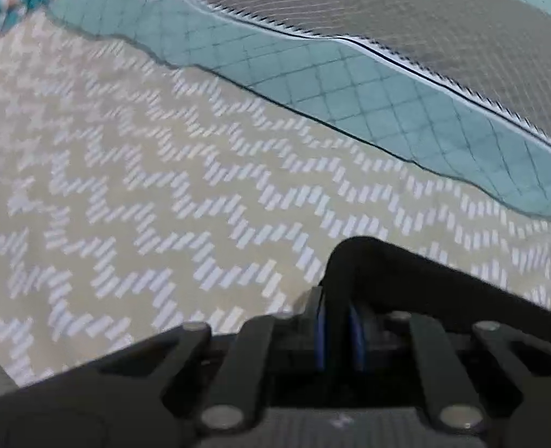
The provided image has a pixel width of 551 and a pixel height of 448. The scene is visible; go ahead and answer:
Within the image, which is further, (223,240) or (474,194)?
(474,194)

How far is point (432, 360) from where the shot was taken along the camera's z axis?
74mm

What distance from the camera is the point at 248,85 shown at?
0.324m

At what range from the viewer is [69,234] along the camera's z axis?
20.8cm

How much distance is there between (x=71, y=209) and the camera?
221 mm

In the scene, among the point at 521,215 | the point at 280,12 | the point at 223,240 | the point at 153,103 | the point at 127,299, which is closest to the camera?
the point at 127,299

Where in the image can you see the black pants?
[494, 307]

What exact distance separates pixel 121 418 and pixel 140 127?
25.4 centimetres

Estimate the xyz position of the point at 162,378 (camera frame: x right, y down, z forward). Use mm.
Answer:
(-23, 30, 73)

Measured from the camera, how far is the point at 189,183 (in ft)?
0.811

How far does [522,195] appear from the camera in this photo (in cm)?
27.3

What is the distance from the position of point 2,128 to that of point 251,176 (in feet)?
0.698

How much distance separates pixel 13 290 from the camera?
0.576ft

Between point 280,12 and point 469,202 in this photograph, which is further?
point 280,12

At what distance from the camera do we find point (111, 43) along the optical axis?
1.173 ft

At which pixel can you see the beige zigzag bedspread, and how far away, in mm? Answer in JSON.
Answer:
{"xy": [115, 182], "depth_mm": 242}

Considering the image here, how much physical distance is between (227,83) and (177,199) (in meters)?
0.137

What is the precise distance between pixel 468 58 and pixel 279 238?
25.5 cm

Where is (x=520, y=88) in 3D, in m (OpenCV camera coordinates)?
(0.221, -0.125, 0.307)
